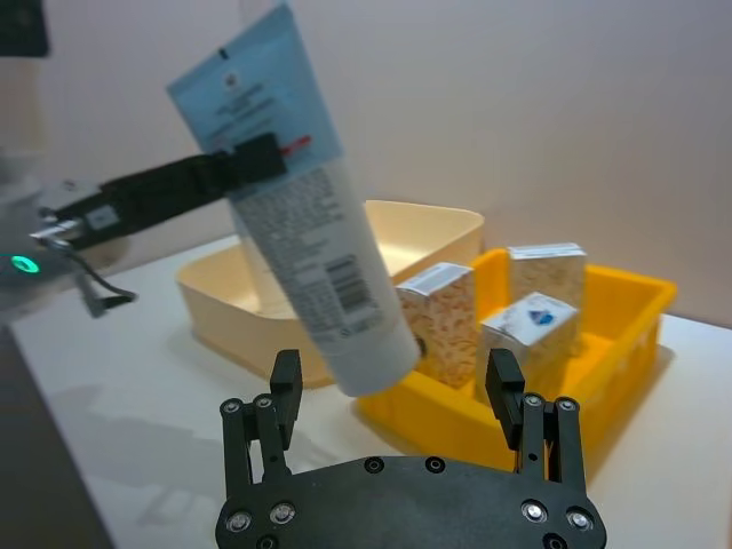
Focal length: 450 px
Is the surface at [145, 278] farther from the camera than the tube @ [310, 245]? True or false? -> True.
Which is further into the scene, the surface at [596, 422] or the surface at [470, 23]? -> Looking at the surface at [596, 422] and the surface at [470, 23], the one further back is the surface at [470, 23].
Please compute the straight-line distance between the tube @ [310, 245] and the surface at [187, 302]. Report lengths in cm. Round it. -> As the crow flies, the tube @ [310, 245] to the surface at [187, 302] is 36 centimetres.
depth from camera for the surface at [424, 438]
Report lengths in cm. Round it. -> The distance from the camera to the surface at [424, 438] is 32 centimetres.
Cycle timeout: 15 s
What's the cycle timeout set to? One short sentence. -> The cycle timeout is 15 s.
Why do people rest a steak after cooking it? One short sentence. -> Resting lets the juices settle back into the meat so fewer run out when it's cut.
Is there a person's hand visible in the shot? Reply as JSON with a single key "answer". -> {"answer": "no"}
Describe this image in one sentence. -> A robot arm holds up a blue and white squeeze tube in front of a wrist camera, with a cream bin and a yellow bin of small boxes on the white table behind it.
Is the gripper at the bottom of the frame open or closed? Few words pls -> Open, fingers apart
